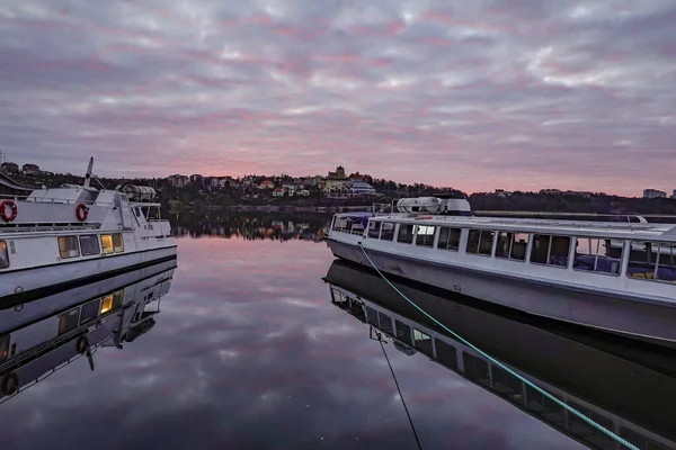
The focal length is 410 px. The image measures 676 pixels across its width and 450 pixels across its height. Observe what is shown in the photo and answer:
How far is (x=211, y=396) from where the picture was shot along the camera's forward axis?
11812 millimetres

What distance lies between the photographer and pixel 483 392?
12383 mm

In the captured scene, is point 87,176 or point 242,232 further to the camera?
point 242,232

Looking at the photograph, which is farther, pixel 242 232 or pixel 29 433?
pixel 242 232

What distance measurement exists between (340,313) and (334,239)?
17.9 metres

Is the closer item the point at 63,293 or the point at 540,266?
the point at 540,266

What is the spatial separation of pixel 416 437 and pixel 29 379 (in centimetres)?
1192

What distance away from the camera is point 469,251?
23125mm

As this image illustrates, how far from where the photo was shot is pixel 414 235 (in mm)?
27656

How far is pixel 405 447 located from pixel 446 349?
7.17 meters

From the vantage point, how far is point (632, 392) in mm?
12539

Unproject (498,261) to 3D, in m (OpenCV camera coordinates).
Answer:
(8.23, 1.88, 21.25)

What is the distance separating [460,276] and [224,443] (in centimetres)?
1682

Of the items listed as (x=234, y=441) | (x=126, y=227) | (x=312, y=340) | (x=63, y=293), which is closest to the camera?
(x=234, y=441)

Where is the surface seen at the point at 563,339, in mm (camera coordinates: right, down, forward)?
(9261, 4688, 17000)

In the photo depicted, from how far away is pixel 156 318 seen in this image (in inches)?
806

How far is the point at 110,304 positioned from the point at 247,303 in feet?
23.9

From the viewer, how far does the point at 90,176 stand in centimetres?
3656

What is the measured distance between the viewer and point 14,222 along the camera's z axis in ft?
80.8

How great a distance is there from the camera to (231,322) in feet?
64.8

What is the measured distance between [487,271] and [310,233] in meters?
59.8

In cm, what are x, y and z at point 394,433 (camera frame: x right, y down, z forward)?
(138, 508, 1009)

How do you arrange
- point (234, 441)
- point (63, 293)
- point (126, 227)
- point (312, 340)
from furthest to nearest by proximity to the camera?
point (126, 227) > point (63, 293) > point (312, 340) > point (234, 441)
